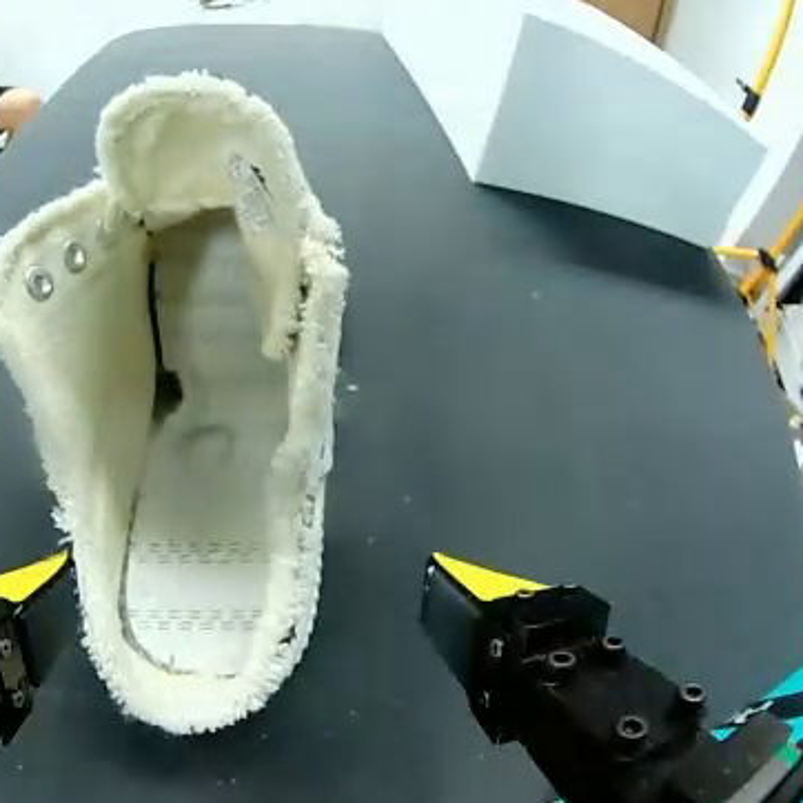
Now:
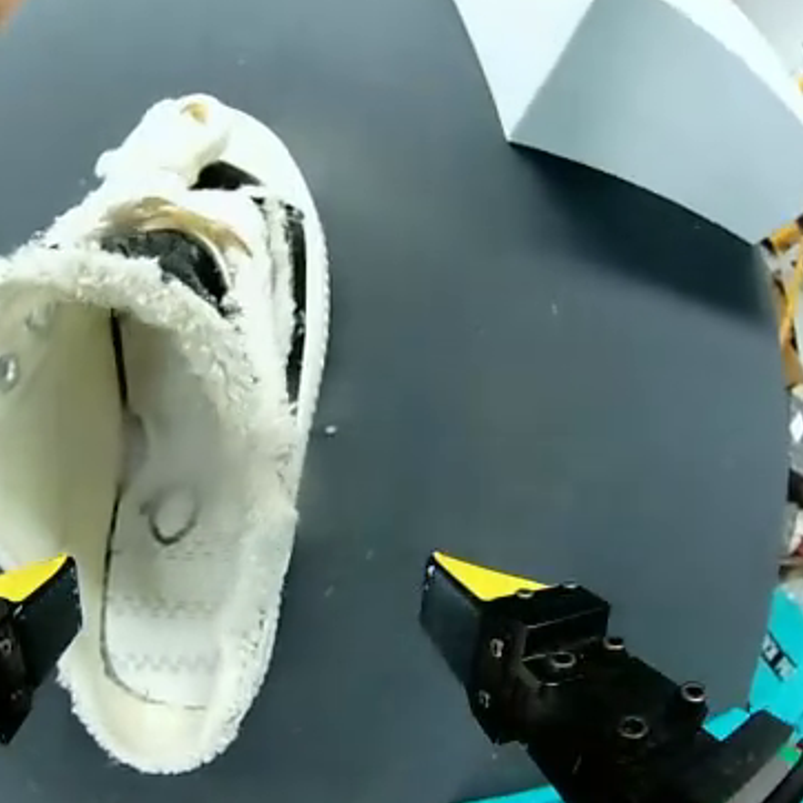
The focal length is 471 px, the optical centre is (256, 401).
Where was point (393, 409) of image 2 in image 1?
[408, 372]
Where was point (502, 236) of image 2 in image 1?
[480, 247]
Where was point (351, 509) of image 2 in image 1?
[382, 457]
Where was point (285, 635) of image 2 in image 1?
[328, 592]
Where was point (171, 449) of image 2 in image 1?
[206, 401]
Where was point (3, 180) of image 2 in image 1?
hidden
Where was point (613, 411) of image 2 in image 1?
[607, 375]
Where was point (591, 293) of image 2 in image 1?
[564, 287]
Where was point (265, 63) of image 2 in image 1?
hidden
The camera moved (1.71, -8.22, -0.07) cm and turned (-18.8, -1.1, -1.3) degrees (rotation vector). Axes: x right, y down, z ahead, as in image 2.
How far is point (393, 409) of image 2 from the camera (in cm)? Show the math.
Same point in image 1: (408, 372)
Lens distortion: small
With the camera's turn undone = (408, 372) rotated by (18.8, 1.1, 1.3) degrees = (433, 211)
Disparity in y = 211 - 409 = -198 px
Pixels from centre = 211 - 401 = -190 px
Depth = (focal length × move down - pixels from centre × move ahead) / disparity = (471 × (-8.22) - (-190) × (-0.07)) / (-198) = (-3871.62 - 13.3) / (-198) = -3884.92 / (-198) = 19.6 cm
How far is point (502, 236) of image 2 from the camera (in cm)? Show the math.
Same point in image 1: (480, 247)
Lens distortion: too large to triangulate
Estimated depth ≈ 21.0 cm
